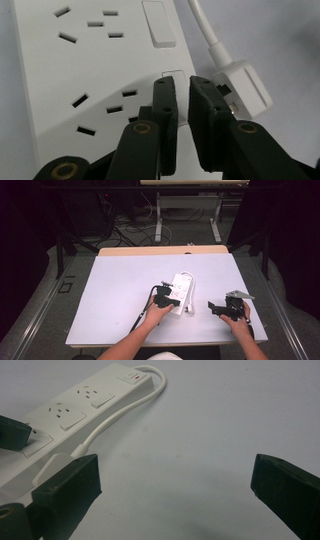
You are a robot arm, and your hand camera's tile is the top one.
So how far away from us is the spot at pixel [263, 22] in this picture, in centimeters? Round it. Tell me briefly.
The spot at pixel [263, 22] is at a depth of 21cm.
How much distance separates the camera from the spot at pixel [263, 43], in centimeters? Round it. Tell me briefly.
The spot at pixel [263, 43] sits 20cm from the camera.
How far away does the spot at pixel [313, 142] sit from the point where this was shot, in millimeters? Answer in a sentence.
The distance between the lens and the spot at pixel [313, 142] is 196mm.
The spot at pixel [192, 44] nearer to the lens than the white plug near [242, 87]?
no
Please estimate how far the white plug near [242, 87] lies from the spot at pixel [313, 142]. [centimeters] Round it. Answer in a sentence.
The actual distance between the white plug near [242, 87] and the spot at pixel [313, 142] is close to 12cm.
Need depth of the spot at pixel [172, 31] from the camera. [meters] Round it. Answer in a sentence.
Measured from the camera, the spot at pixel [172, 31] is 0.13m away.
